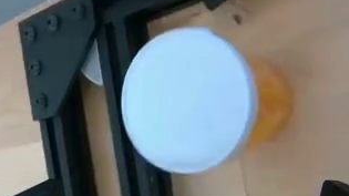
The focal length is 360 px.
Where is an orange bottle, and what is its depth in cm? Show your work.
Position in the image: (195, 103)
Endpoints: (167, 31), (232, 154)
Apparent size = √((232 - 167)² + (154 - 31)²) = 139 px
Actual size ≈ 4.3 cm
Depth = focal length × actual size / apparent size = 360 × 4.3 / 139 = 11.1 cm
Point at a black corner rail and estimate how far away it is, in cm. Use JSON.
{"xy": [125, 189], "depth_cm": 18.8}
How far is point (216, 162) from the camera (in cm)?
10.9
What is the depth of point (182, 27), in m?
0.184
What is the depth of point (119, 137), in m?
0.188
